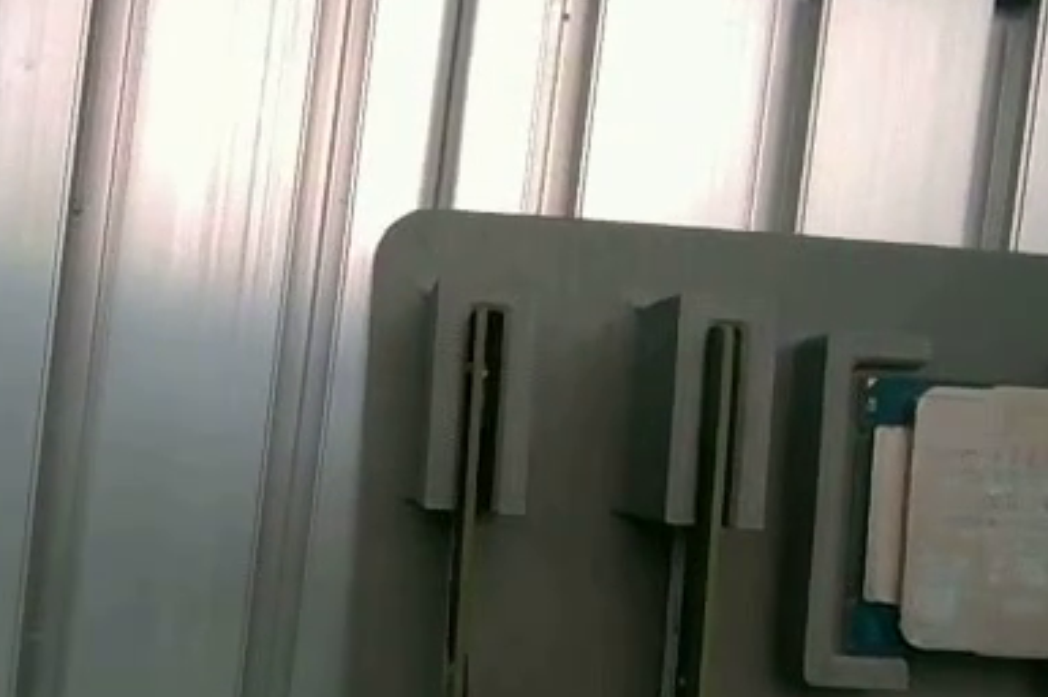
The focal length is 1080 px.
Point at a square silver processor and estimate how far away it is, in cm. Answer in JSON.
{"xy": [1030, 551], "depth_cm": 17.1}
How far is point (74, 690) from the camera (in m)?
0.188
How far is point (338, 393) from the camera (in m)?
0.188
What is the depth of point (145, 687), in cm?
18.8
